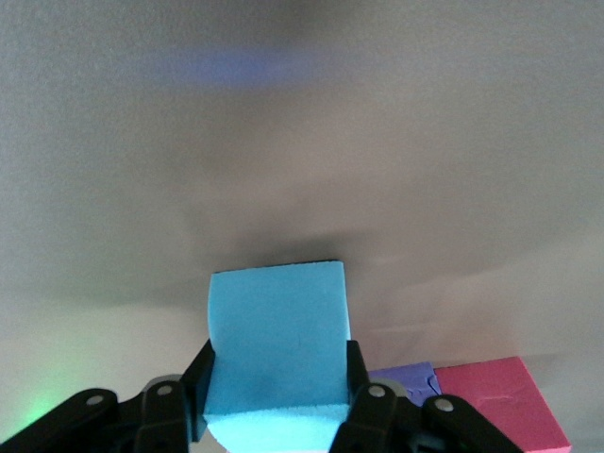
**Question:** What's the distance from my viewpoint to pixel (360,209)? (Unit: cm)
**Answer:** 14.2 cm

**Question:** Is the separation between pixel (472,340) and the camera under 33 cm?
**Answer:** Yes

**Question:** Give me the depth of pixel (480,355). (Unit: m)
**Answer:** 0.246 m

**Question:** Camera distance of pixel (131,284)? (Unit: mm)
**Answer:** 167 mm

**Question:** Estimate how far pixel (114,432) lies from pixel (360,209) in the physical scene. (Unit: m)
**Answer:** 0.107 m

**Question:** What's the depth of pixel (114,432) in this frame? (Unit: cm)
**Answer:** 10.3 cm

